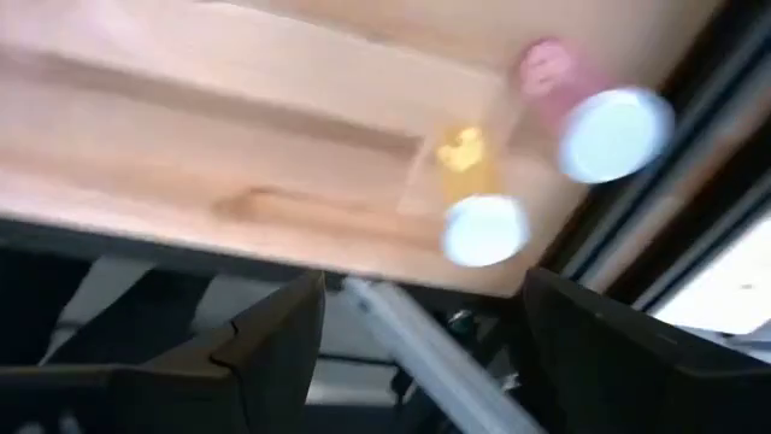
After a quarter turn counterclockwise, is the white cap near 486,227 above or below the pink bottle near 611,119?
(1) below (2) above
=> (1)
Sliding the pink bottle near 611,119 away from the white cap near 486,227? Push it right or left, as the camera sees it?
(1) left (2) right
=> (2)
Scanning this photo from top to bottom, which do you reach first, the white cap near 486,227 or the pink bottle near 611,119?
(1) the white cap (2) the pink bottle
=> (2)
